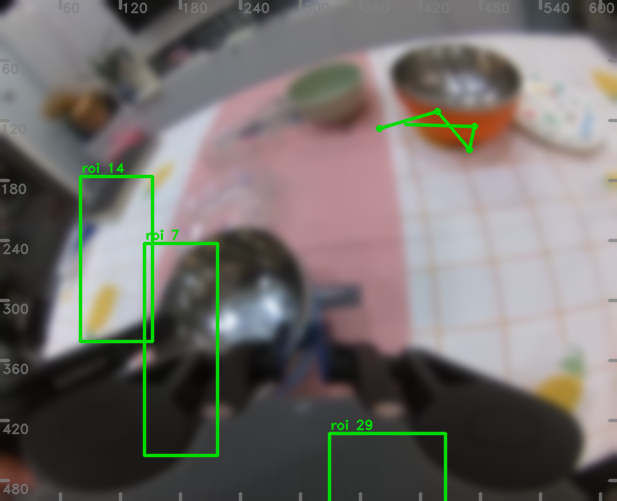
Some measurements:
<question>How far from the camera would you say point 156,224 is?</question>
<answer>396 millimetres</answer>
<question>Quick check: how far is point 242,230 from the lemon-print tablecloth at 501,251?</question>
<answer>195 millimetres</answer>
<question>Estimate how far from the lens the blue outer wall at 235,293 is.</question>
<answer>203 millimetres</answer>
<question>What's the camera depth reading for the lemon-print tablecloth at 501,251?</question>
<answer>187 millimetres</answer>
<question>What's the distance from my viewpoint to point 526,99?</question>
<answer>224 millimetres</answer>
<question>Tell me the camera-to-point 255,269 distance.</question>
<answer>200 millimetres</answer>
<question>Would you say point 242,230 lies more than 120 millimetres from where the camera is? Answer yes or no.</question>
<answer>Yes</answer>
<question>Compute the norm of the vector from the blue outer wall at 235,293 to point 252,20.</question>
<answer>1671 millimetres</answer>
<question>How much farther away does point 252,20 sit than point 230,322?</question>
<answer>970 millimetres</answer>
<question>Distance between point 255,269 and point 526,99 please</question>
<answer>356 millimetres</answer>
